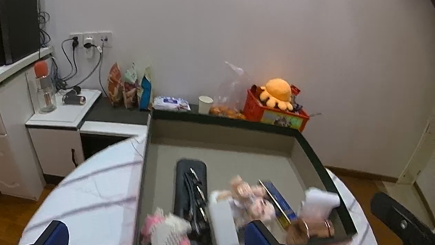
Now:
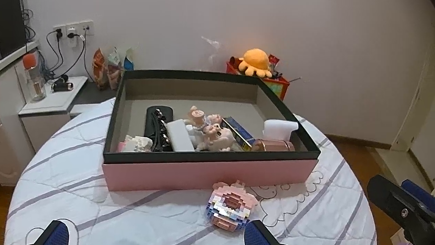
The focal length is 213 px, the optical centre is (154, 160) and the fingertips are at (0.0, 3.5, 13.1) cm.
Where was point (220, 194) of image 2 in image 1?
out of view
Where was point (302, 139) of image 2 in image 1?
[341, 217]
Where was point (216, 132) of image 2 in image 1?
[261, 212]
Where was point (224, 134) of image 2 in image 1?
[268, 212]
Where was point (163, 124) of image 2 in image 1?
[200, 194]
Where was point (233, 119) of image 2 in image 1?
[272, 184]
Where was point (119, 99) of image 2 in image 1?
[147, 151]
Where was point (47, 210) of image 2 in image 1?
out of view
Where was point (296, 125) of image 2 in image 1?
[337, 200]
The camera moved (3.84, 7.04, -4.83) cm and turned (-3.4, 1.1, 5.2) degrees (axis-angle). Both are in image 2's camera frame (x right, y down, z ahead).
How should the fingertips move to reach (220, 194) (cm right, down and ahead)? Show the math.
Match in image 1: out of view, so can't triangulate
Depth by eye ≈ 22.4 cm
Right of the camera ≈ 7.2 cm
Down from the camera ≈ 3.7 cm
From the fingertips = (right, down, depth) - fingertips = (7.2, 3.7, 22.4) - (0.0, 3.5, 13.1) = (7.2, 0.2, 9.3) cm
Is that point where the fingertips would close? no
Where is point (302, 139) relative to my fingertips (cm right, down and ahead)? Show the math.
Match in image 1: (341, 217)
Lens distortion: too large to triangulate
Depth by eye ≈ 26.1 cm
Right of the camera ≈ 22.1 cm
Down from the camera ≈ -3.2 cm
From the fingertips = (right, down, depth) - fingertips = (22.1, -3.2, 26.1) - (0.0, 3.5, 13.1) = (22.1, -6.7, 13.0) cm
Is that point where the fingertips would close? no
